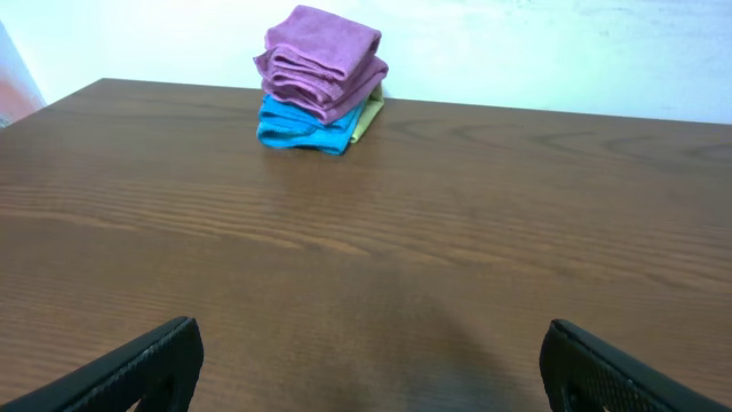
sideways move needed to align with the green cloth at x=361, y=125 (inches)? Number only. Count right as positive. -0.4
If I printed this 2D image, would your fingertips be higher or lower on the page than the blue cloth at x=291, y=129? Lower.
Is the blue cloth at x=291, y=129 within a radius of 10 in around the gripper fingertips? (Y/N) N.
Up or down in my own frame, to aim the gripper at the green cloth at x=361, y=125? down
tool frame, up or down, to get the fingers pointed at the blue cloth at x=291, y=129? down
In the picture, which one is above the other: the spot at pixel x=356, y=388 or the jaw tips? The jaw tips.
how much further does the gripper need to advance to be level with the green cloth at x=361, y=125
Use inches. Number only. 16.9
